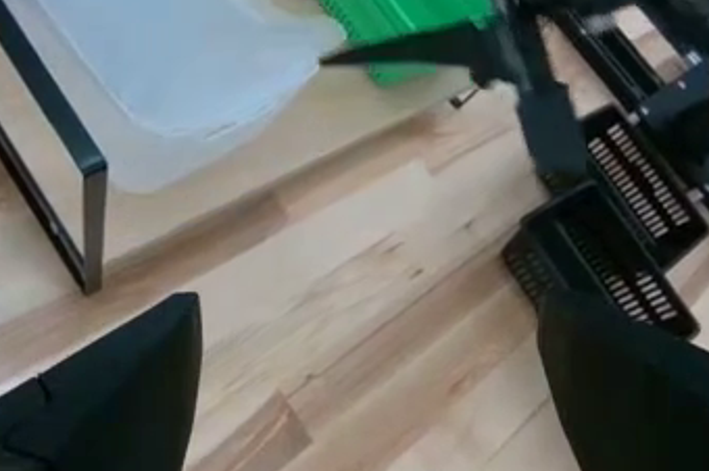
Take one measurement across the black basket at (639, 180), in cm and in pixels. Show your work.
Actual span: about 16.2 cm
Edge pixels: (589, 115), (688, 251)
Apparent span = sqrt((688 - 589)^2 + (251 - 115)^2) = 168 px
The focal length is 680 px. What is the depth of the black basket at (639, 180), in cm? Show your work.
Depth = focal length * actual span / apparent span = 680 * 16.2 / 168 = 65.6 cm
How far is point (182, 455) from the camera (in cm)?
9.6
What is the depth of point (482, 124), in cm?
65.8
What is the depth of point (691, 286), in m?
0.684
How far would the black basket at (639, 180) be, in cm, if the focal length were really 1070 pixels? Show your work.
Depth = focal length * actual span / apparent span = 1070 * 16.2 / 168 = 103.2 cm
